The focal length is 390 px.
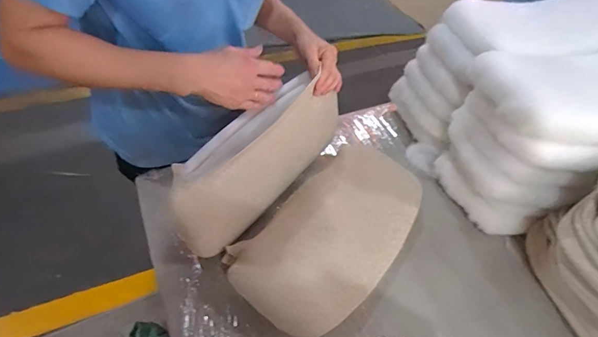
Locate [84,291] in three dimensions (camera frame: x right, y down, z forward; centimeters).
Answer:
(-84.2, 48.0, 158.8)

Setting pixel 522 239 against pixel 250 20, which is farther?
pixel 522 239

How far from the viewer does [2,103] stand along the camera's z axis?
7.766 feet

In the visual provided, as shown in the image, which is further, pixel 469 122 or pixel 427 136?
pixel 427 136

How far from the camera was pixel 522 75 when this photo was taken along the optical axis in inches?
26.71

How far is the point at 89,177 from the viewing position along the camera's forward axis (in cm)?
210.8

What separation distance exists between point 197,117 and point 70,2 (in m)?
0.343

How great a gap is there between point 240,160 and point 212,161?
57 mm

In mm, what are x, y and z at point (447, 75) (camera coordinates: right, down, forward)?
(324, -203, 842)

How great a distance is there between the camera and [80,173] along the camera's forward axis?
2.120 m

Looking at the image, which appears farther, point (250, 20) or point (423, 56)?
point (423, 56)

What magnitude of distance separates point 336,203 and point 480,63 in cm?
38.3

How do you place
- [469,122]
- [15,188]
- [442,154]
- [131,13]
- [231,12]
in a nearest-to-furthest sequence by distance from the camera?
1. [131,13]
2. [231,12]
3. [469,122]
4. [442,154]
5. [15,188]

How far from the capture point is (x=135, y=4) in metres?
0.598

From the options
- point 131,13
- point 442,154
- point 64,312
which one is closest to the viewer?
point 131,13

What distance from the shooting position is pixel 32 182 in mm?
2075

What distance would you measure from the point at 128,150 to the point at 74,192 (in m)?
1.466

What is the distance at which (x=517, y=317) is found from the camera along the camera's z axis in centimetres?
73.1

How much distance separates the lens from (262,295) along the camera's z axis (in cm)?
67.1

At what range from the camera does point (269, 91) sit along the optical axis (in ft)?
2.217

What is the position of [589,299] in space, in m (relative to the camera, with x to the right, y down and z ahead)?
(0.462, 0.207, 0.614)

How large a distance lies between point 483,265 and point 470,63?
0.404 meters

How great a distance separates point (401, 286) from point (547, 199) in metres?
0.326
